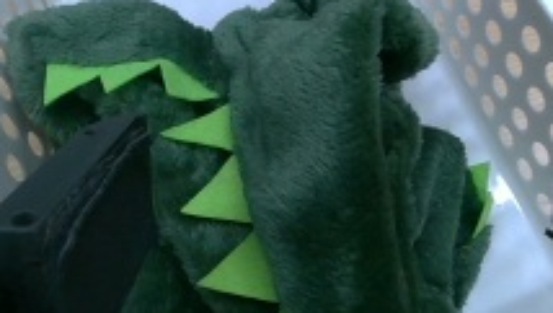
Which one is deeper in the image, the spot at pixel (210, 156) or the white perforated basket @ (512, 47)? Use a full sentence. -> For the white perforated basket @ (512, 47) versus the spot at pixel (210, 156), the deeper object is the white perforated basket @ (512, 47).
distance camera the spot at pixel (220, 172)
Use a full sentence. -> The spot at pixel (220, 172) lies at roughly 13.6 centimeters from the camera.
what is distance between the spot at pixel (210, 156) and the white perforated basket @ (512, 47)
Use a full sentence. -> The Euclidean distance from the spot at pixel (210, 156) to the white perforated basket @ (512, 47) measures 11.0 centimeters.
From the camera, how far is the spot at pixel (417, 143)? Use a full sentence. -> The camera is separated from the spot at pixel (417, 143) by 14.3 centimeters.
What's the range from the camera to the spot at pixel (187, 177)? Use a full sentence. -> The spot at pixel (187, 177) is at a depth of 13.8 centimeters.
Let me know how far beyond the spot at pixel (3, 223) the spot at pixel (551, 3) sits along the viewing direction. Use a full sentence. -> Measured from the camera, the spot at pixel (551, 3) sits behind the spot at pixel (3, 223) by 9.1 centimeters.
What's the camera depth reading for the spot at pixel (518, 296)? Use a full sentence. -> The depth of the spot at pixel (518, 296) is 20.0 centimeters.
